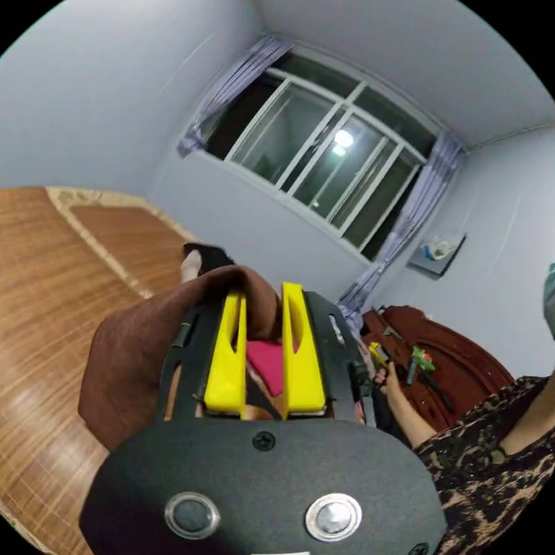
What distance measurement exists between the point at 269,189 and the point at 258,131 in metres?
0.88

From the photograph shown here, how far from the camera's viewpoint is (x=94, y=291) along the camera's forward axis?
1.584 feet

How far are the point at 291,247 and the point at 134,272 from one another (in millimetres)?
1868

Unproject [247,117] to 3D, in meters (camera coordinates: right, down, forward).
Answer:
(-0.368, -2.180, 2.125)

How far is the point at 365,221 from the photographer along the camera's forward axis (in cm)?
232.3

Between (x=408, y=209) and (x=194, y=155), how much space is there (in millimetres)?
2795

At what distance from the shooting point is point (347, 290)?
2288 mm

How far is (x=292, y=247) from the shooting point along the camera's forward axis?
7.779 ft

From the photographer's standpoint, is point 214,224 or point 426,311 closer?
point 426,311

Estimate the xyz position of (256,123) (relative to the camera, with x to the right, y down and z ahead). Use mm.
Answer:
(-246, -2066, 2137)

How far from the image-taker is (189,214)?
235.7 cm

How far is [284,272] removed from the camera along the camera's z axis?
2.44 metres

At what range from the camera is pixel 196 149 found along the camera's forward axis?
84.98 inches

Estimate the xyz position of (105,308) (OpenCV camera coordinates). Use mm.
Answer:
(-558, 94, 474)

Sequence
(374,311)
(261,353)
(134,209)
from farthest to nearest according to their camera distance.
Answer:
1. (374,311)
2. (134,209)
3. (261,353)

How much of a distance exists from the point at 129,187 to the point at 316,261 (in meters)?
2.65

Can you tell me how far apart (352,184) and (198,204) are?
6.545ft

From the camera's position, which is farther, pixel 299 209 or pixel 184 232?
pixel 299 209

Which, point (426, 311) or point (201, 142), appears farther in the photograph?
point (201, 142)

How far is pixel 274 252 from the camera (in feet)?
7.86

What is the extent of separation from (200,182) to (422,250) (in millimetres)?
2865

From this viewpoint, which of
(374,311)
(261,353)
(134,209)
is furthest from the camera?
(374,311)

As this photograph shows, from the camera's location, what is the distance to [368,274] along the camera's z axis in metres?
2.23
